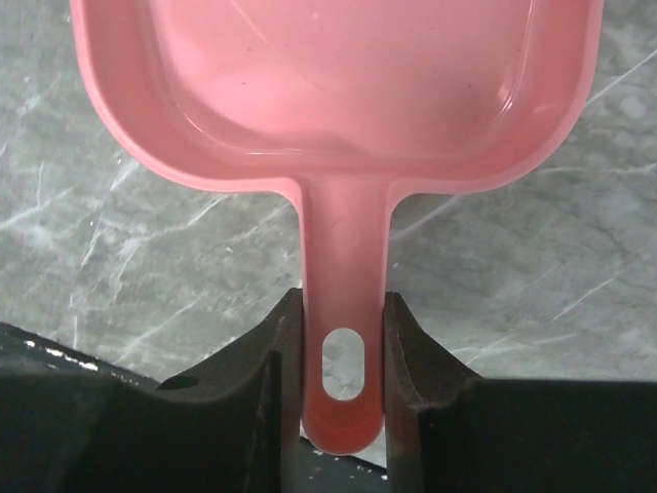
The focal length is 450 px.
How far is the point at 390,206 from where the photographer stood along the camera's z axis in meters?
0.125

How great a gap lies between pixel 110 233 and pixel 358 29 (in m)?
0.122

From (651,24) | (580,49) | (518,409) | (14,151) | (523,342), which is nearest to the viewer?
(518,409)

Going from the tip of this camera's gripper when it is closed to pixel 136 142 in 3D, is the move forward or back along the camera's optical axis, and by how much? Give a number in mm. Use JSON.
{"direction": "back", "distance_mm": 28}

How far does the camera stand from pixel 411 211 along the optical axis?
17.3 centimetres

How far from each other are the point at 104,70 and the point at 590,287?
0.196 meters

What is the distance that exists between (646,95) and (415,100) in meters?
0.086

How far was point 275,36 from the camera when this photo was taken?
14.0 cm

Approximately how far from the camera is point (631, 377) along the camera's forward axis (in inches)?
8.13

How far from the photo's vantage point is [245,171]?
136mm

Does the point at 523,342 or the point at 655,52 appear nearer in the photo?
the point at 655,52

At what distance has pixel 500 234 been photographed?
176mm

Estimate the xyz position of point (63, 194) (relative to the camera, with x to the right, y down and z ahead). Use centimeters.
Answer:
(-9.9, -2.0, 17.5)

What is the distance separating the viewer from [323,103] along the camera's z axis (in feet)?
0.481

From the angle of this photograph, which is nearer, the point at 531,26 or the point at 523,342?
the point at 531,26

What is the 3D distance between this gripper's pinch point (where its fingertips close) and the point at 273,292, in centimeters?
5.1

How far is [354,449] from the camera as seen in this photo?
13.7 cm

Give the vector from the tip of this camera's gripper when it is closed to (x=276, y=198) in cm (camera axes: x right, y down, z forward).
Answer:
(-2.6, -3.6, 2.3)

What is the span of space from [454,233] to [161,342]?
0.447 ft

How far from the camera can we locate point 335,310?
0.454 feet

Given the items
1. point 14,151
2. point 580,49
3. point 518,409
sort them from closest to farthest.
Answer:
point 518,409 → point 580,49 → point 14,151

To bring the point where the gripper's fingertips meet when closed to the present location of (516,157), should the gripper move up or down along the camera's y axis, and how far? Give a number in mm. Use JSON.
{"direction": "up", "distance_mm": 44}

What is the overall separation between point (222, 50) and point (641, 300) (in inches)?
7.81

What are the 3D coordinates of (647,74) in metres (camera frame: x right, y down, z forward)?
(0.112, -0.061, 0.147)

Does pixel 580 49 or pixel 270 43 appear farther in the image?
pixel 270 43

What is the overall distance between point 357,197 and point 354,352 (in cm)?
9.9

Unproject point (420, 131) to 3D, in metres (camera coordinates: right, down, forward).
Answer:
(0.031, -0.039, 0.149)
